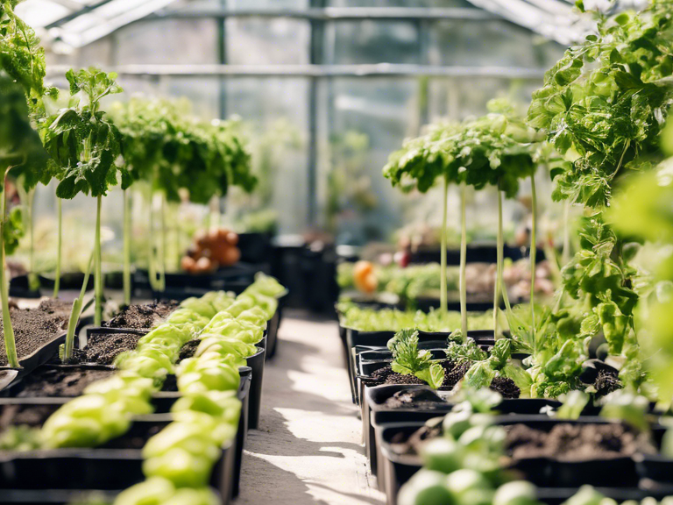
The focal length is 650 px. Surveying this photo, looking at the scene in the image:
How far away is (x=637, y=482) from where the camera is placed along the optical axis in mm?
1550

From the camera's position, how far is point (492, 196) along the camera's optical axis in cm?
704

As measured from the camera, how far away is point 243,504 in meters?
1.96

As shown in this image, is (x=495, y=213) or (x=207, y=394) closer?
(x=207, y=394)

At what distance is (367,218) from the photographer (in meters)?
7.29

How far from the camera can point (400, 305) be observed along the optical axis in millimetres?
4267

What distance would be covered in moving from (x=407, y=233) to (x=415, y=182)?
287 centimetres

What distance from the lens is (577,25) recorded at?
568 centimetres

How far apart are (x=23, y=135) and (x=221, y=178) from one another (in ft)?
9.33

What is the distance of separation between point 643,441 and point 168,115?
2996 millimetres

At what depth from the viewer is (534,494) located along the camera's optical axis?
4.65 feet

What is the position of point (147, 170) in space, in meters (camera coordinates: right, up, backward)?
(-1.02, 0.44, -3.51)

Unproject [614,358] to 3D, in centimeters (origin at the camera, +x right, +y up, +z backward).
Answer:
(137, -52, -322)

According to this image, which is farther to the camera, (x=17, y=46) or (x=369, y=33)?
(x=369, y=33)

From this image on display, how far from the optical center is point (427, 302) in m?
4.35

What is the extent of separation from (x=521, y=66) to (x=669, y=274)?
21.5ft

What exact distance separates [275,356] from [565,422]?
281 centimetres

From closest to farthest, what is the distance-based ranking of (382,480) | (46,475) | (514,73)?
(46,475) → (382,480) → (514,73)

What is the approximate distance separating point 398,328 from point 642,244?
1.30m

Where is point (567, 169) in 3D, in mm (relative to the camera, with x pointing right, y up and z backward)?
(800, 287, -2271)

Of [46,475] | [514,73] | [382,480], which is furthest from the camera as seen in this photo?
[514,73]

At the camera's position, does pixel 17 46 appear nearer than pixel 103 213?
Yes

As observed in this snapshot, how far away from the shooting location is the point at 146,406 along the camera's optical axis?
5.38ft
